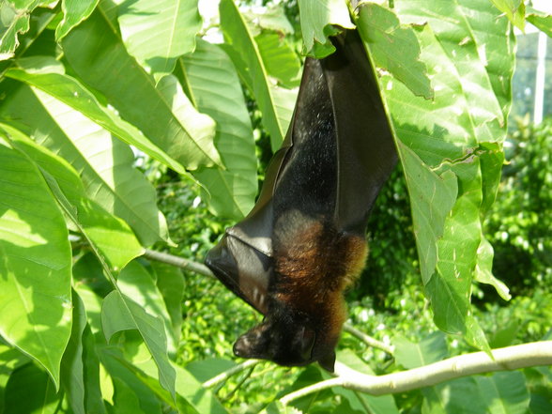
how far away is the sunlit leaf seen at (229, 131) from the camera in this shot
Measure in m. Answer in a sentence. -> The z-distance from the camera to the sunlit leaf seen at (229, 131) is 1.042 m.
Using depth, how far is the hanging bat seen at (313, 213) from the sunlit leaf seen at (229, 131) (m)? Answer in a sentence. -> In the real scene, the hanging bat seen at (313, 213) and the sunlit leaf seen at (229, 131) are separated by 0.112 m, point to point.
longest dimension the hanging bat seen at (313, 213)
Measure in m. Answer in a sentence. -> Measured end to end, the hanging bat seen at (313, 213) is approximately 0.283 m.
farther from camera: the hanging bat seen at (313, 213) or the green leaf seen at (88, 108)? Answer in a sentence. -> As for the hanging bat seen at (313, 213) and the green leaf seen at (88, 108), the farther away is the hanging bat.
